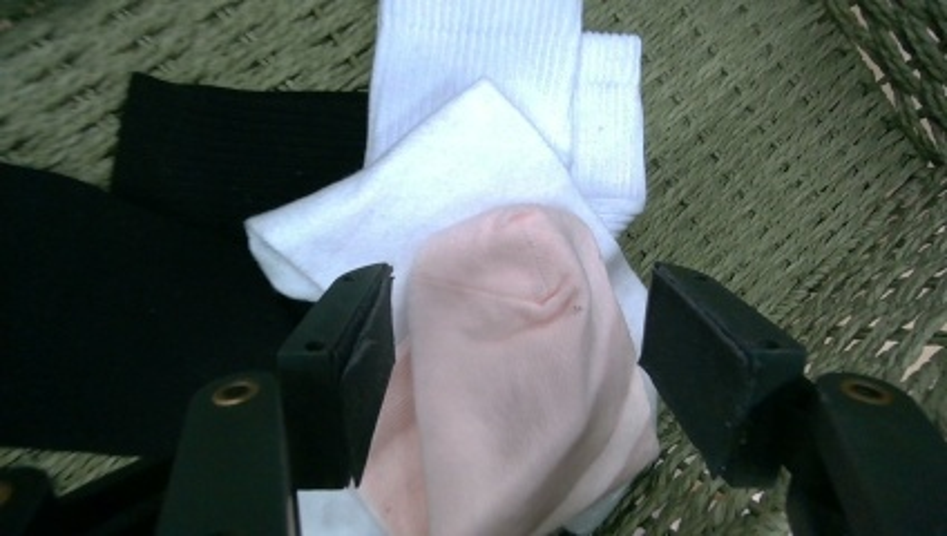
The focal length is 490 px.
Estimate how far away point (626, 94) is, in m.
0.181
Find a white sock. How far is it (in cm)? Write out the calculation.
Location: (458, 41)
Endpoints: (371, 82), (575, 82)
Size in the image = 575 − 371 = 204 px
Physical size ≈ 6.9 cm
Depth = focal length × physical size ÷ size in the image = 490 × 6.9 ÷ 204 = 16.6 cm
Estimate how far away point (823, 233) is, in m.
0.206
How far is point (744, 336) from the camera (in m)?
0.072
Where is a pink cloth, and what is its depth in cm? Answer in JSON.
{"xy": [514, 434], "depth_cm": 12.2}
